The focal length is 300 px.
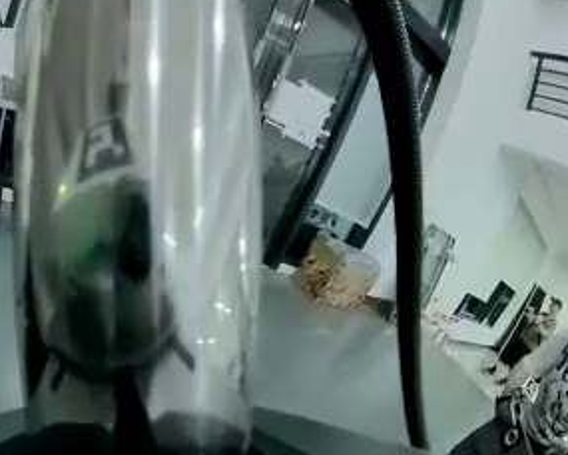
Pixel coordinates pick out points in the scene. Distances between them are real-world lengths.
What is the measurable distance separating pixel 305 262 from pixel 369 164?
1.147 meters

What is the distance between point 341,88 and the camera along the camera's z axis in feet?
8.628

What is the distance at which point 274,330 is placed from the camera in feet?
6.295

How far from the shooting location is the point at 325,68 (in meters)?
2.486

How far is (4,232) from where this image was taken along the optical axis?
122.2 cm

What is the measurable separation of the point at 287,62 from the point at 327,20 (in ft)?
1.730

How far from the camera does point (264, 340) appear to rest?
5.712ft

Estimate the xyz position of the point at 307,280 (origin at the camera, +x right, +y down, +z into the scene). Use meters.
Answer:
(0.230, 0.482, 2.913)

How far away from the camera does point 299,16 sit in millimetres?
2191

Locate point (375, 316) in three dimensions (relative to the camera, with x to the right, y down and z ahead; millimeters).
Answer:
(1008, 912, 3352)

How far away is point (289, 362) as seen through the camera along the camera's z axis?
5.497 ft

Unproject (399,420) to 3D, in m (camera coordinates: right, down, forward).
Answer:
(0.781, 1.111, 1.747)

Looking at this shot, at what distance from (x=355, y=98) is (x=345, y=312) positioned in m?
1.879

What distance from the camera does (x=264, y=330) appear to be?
185.7 centimetres

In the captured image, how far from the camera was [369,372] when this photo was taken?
2109 mm
